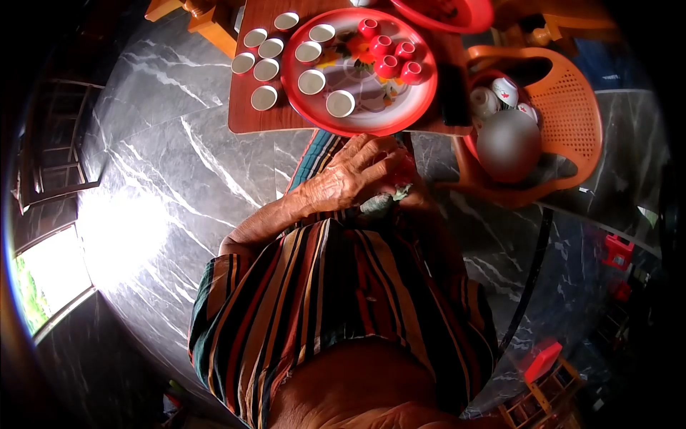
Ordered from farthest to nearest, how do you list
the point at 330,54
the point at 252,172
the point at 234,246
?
1. the point at 252,172
2. the point at 330,54
3. the point at 234,246

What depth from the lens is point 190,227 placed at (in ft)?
3.322

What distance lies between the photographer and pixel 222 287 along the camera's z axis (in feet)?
0.756

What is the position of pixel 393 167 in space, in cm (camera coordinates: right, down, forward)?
(6.3, -5.8, 26.1)

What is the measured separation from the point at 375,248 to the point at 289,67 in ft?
1.353

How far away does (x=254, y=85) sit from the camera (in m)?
0.415

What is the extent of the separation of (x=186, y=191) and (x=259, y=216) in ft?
3.153

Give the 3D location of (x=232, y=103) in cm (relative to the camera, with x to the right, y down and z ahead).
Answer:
(-26.3, -26.6, 42.7)

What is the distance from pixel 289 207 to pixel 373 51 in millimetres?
406

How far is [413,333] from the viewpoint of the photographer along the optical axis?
185mm

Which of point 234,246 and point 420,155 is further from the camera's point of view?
point 420,155

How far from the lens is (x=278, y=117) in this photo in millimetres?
437

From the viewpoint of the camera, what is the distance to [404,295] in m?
0.231

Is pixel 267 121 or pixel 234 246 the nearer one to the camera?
pixel 234 246

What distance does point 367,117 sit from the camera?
1.427 ft

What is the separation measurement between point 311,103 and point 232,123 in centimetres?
19.3

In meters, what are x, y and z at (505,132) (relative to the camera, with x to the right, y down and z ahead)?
(0.506, -0.255, 0.507)

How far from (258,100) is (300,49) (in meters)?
0.152

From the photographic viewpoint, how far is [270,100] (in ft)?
1.329

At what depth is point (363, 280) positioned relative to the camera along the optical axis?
0.240 metres

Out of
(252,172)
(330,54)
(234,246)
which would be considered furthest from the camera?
(252,172)

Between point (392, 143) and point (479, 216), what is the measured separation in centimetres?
101.3

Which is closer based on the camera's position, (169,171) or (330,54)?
(330,54)
